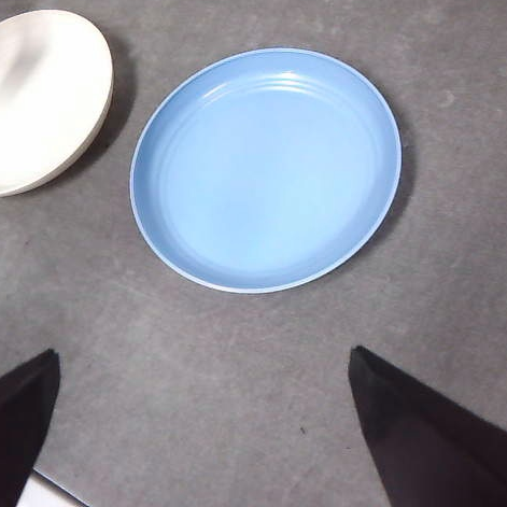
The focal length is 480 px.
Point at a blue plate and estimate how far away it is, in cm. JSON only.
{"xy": [266, 165], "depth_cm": 37.8}
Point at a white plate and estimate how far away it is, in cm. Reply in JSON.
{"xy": [8, 122], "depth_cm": 46.7}
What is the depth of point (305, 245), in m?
0.347
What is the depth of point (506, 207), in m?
0.324
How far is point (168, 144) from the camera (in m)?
0.400
